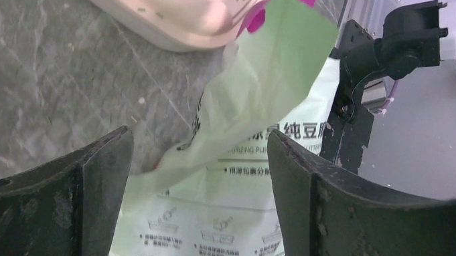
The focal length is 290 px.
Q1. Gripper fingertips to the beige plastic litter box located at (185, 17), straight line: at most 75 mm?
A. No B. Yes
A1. A

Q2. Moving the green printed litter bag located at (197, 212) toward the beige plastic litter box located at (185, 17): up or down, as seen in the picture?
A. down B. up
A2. B

